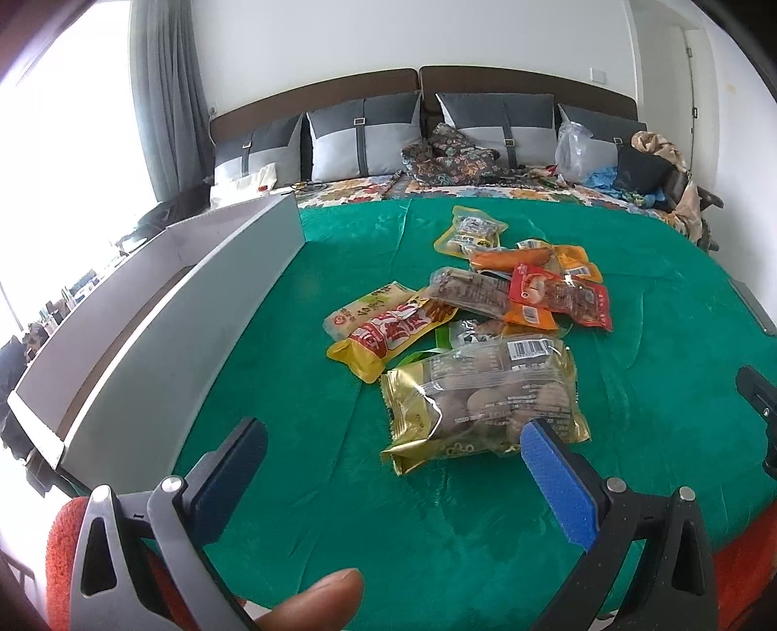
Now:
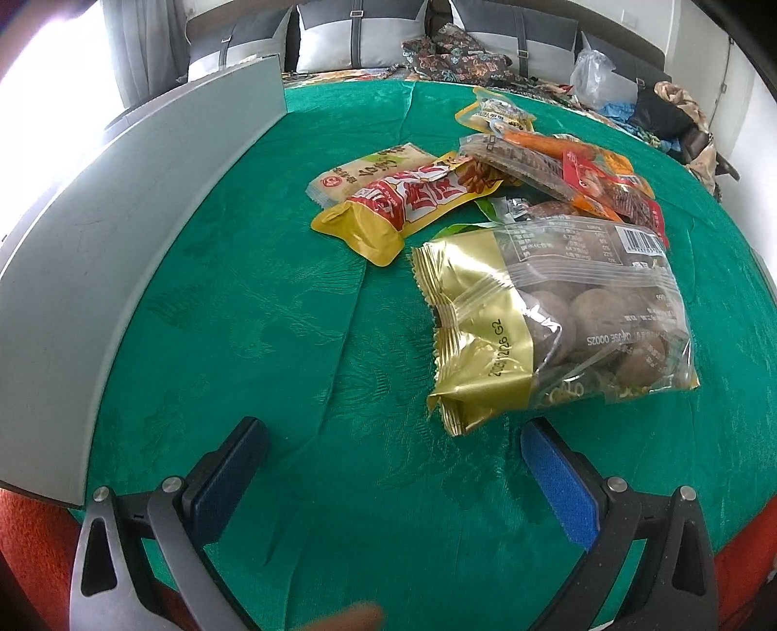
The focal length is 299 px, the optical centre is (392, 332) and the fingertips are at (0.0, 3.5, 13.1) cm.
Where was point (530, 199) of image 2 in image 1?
[479, 319]
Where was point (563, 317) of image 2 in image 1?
[455, 409]
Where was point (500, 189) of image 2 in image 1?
[458, 314]
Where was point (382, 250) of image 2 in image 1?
[370, 373]
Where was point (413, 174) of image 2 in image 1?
[392, 313]
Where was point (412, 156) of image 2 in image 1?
[395, 295]
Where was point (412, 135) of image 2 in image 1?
[399, 269]
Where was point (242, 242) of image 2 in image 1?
[278, 362]
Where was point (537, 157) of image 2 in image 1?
[487, 281]
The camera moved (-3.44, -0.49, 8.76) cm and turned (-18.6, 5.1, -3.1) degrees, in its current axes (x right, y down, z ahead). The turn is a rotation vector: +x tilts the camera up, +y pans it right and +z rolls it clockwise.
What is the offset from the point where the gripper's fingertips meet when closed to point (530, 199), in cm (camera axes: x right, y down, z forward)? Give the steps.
Match in image 1: (479, 319)
Lens distortion: too large to triangulate
Depth ≈ 17.5 cm
Right of the camera ≈ 9.5 cm
Down from the camera ≈ -9.1 cm
Offset = (right, down, depth) − fingertips = (9.5, -9.1, 17.5) − (0.0, 3.5, 13.1) = (9.5, -12.6, 4.4) cm
Is that point where the fingertips would close? no
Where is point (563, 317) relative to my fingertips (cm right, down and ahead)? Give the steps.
Match in image 1: (455, 409)
Lens distortion: too large to triangulate
Depth ≈ 7.6 cm
Right of the camera ≈ 5.0 cm
Down from the camera ≈ -0.4 cm
Offset = (right, down, depth) − fingertips = (5.0, -0.4, 7.6) − (0.0, 3.5, 13.1) = (5.0, -3.9, -5.5) cm
Is that point where the fingertips would close? no
